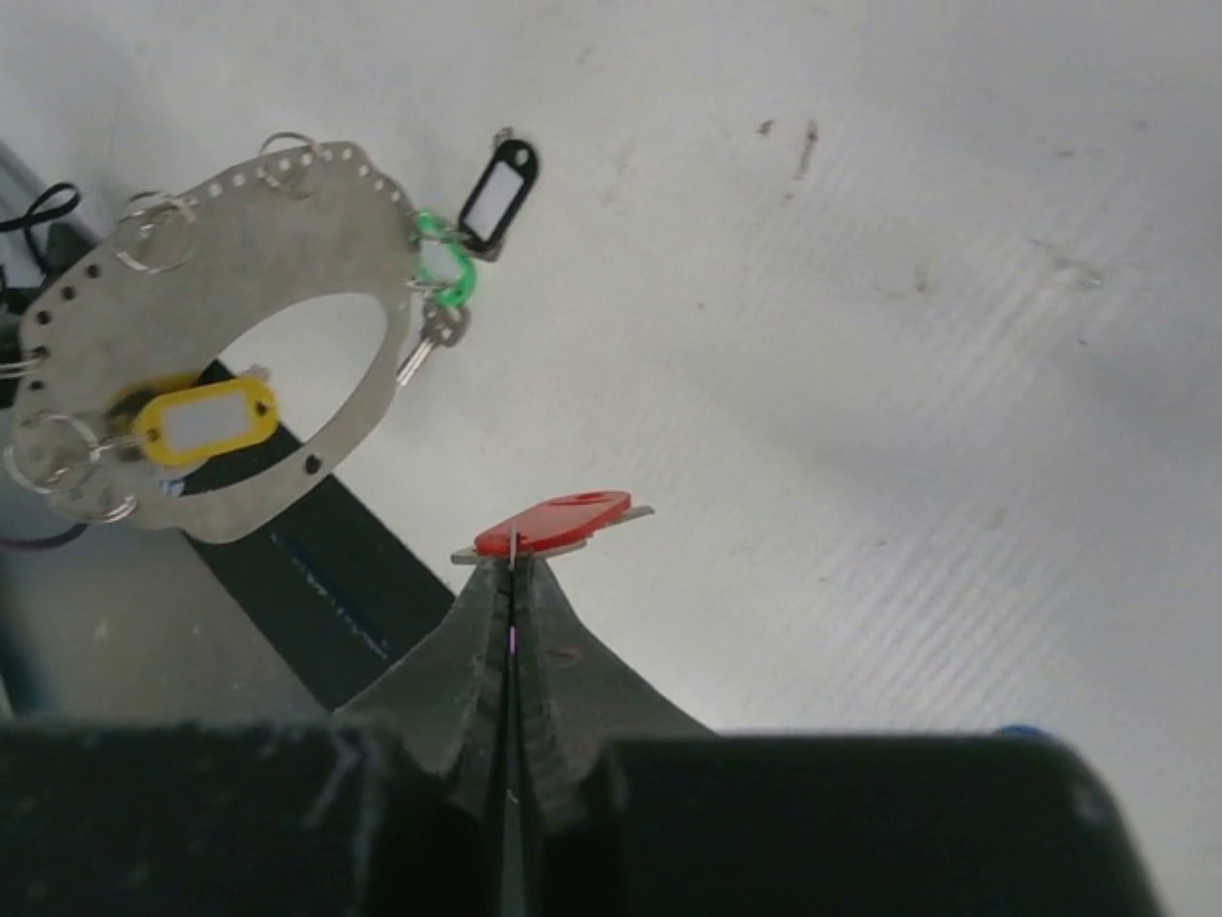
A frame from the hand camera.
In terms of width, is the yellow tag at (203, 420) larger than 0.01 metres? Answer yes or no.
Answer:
Yes.
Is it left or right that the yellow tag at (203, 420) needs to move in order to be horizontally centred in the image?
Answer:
Right.
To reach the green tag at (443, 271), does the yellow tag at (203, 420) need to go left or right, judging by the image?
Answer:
Right.
